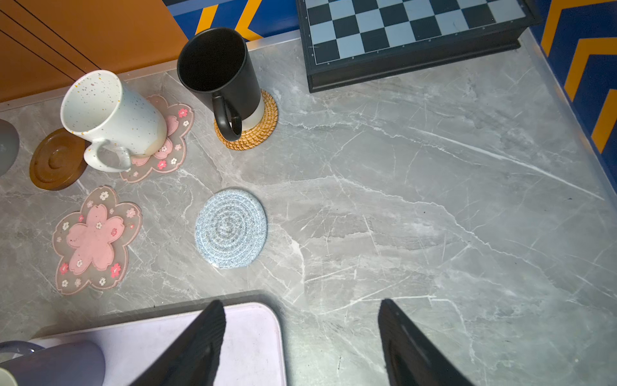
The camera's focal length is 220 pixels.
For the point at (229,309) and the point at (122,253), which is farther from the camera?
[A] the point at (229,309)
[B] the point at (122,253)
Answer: B
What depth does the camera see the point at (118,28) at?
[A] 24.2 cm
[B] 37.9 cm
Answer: B
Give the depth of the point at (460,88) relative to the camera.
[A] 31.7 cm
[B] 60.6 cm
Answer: A
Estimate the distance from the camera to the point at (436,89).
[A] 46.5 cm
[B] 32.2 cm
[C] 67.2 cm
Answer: B
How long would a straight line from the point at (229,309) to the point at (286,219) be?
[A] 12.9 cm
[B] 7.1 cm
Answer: A
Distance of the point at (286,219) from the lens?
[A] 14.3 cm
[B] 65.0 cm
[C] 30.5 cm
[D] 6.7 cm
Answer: C
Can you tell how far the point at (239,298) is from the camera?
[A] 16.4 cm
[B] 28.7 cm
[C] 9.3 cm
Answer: B
